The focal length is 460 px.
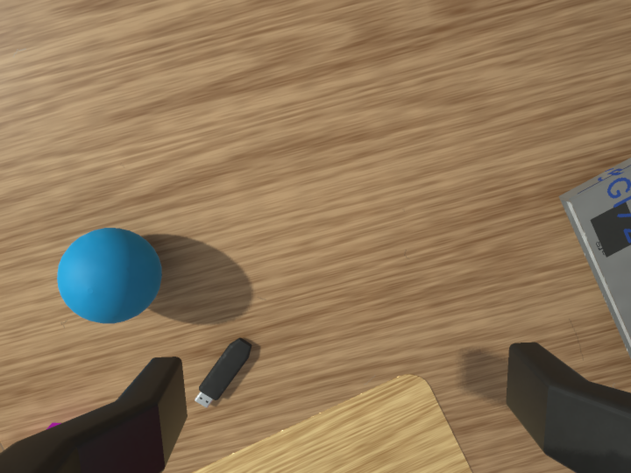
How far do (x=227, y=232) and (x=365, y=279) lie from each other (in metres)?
0.073

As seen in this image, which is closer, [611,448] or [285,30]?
[611,448]

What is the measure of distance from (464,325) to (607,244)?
0.079 metres

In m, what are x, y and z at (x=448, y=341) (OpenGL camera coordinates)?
(0.070, -0.055, -0.241)

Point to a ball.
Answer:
[109,275]

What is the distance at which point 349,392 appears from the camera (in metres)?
0.245

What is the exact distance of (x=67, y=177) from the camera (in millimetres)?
217

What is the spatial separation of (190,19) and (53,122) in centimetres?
7.9

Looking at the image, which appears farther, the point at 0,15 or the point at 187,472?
the point at 187,472

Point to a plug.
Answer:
(223, 371)

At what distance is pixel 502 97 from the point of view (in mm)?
215

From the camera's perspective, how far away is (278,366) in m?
0.241

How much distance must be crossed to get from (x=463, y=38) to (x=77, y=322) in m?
0.233

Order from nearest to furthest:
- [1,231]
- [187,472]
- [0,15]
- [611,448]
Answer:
[611,448] → [0,15] → [1,231] → [187,472]

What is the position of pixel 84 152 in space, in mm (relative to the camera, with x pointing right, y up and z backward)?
(-109, 39, -215)

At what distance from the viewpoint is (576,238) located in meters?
0.231

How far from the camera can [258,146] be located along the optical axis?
21.7 centimetres

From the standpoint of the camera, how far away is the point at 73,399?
0.241 m

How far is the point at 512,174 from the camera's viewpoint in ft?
0.732
